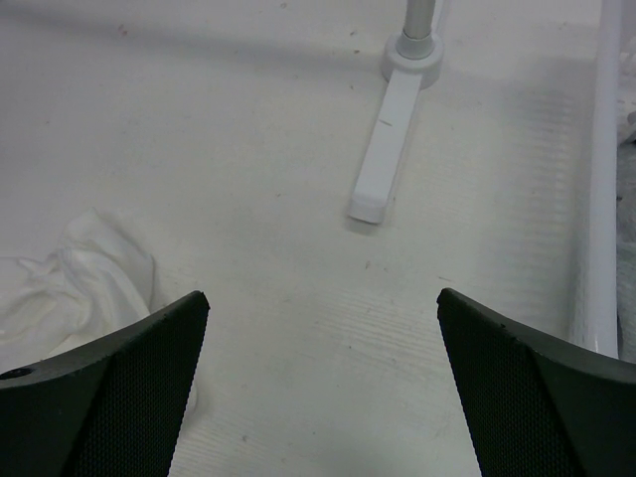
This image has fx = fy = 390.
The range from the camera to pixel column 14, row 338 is 277 mm.
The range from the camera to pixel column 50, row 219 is 353 mm.
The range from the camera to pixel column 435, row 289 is 311 mm.
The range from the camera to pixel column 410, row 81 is 361 mm.
